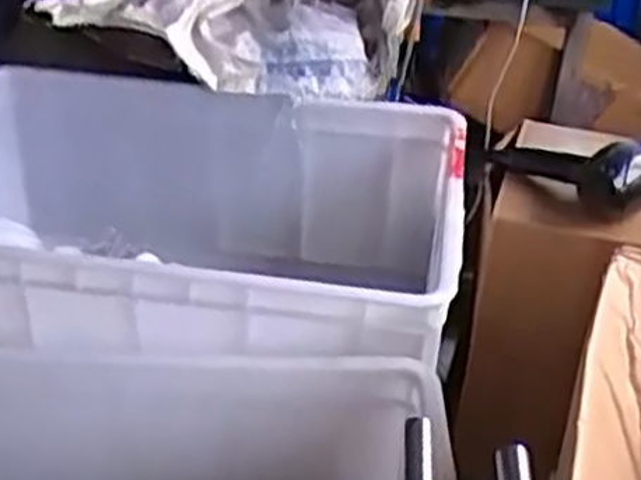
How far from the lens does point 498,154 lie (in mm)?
1317

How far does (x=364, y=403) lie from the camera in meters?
0.945

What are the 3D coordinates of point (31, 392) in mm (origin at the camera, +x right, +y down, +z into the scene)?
(-274, 144, 962)

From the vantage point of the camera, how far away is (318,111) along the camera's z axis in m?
1.300

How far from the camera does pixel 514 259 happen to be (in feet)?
4.244

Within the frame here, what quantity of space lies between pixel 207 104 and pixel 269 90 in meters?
0.080

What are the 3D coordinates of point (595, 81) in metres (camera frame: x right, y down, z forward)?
(0.399, -0.229, 1.518)

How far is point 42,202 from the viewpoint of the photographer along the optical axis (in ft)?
4.519

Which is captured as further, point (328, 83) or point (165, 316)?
point (328, 83)

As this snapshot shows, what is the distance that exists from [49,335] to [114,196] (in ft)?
1.318

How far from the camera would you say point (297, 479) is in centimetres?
98.1

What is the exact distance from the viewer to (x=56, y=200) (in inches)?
54.33

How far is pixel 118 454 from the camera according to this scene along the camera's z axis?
0.979m

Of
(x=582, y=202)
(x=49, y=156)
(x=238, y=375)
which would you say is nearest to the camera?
(x=238, y=375)

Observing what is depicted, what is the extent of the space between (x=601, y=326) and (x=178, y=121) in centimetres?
66.2

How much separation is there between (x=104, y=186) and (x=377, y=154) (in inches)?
14.50

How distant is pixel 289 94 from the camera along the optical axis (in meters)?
1.292

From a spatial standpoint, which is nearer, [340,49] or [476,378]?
[340,49]

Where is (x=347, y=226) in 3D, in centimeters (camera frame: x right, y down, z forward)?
(3.6, -1.8, 137.4)

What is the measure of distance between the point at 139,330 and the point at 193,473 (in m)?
0.149

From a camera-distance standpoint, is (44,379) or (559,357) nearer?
(44,379)

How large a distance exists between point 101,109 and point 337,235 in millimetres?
351

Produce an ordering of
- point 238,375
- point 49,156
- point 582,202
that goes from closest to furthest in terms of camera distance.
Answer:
point 238,375 < point 582,202 < point 49,156
